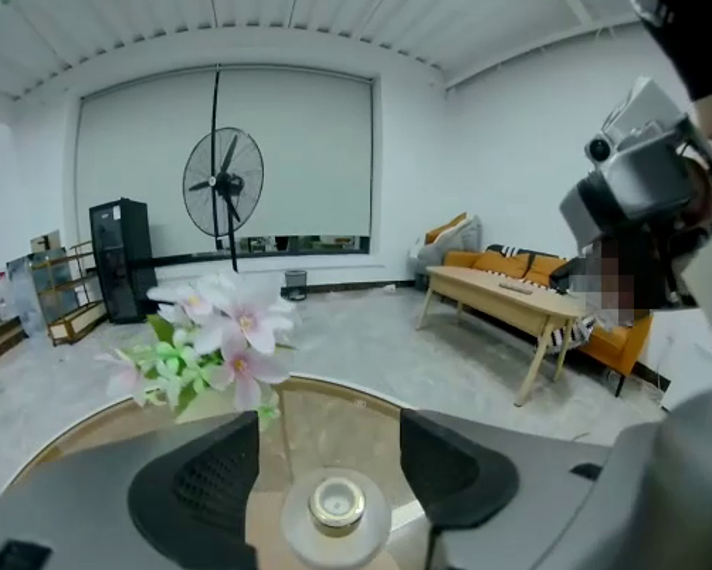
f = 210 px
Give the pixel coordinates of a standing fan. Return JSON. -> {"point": [223, 183]}
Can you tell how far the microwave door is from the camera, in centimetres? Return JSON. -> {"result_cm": null}
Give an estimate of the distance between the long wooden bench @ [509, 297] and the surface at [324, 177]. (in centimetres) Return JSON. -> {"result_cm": 217}
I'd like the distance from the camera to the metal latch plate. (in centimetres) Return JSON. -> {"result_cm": null}
